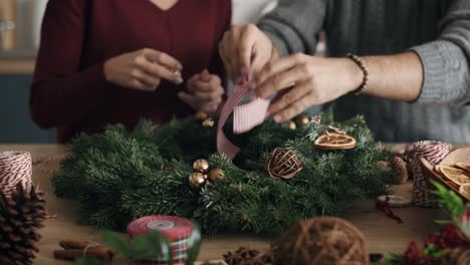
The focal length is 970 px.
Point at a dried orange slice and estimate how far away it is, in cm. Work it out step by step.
Pixel: (335, 142)
Opposite edges: (314, 142), (357, 142)
Apparent span = 357 - 314 = 43 px
True span ≈ 5.6 cm
Depth = focal length * true span / apparent span = 970 * 5.6 / 43 = 126.3 cm
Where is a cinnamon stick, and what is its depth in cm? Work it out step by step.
Pixel: (84, 253)
Opposite edges: (54, 254), (113, 253)
Apparent span = sqrt((113 - 54)^2 + (254 - 253)^2) = 59 px
True span ≈ 6.7 cm
Depth = focal length * true span / apparent span = 970 * 6.7 / 59 = 110.2 cm
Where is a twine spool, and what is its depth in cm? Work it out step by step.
Pixel: (419, 180)
Opposite edges: (420, 206), (431, 141)
Apparent span = sqrt((431 - 420)^2 + (206 - 141)^2) = 66 px
True span ≈ 8.9 cm
Depth = focal length * true span / apparent span = 970 * 8.9 / 66 = 130.8 cm
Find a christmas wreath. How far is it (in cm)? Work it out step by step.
Pixel: (236, 186)
Opposite edges: (52, 177), (390, 171)
Apparent span = sqrt((390 - 52)^2 + (177 - 171)^2) = 338 px
True span ≈ 43.2 cm
Depth = focal length * true span / apparent span = 970 * 43.2 / 338 = 124.0 cm
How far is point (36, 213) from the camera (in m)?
1.074
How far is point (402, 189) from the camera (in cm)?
140.0
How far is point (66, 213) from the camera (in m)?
1.273
